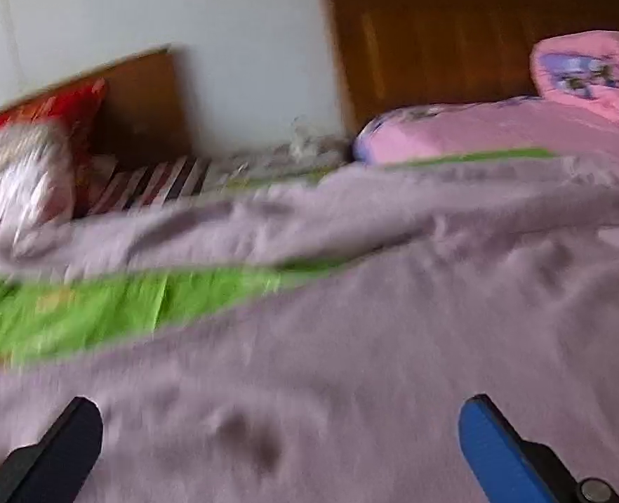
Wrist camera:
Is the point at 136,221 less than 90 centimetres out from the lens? Yes
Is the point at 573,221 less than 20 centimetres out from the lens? No
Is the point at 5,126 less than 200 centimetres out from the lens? Yes
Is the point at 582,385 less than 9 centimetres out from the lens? No
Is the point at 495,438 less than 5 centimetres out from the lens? No
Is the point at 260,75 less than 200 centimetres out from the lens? Yes
